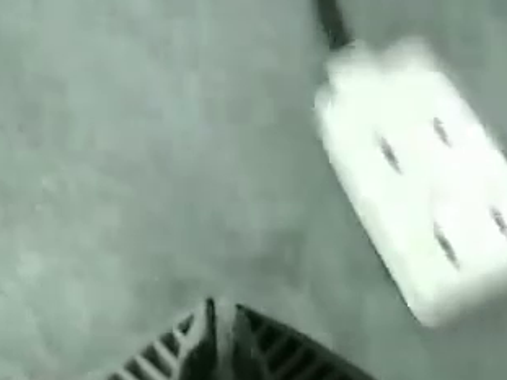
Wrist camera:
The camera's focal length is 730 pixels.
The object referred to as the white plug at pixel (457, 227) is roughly 66 mm long.
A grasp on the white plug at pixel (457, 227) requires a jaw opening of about 31 mm.
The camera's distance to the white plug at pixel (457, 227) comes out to 144 mm.
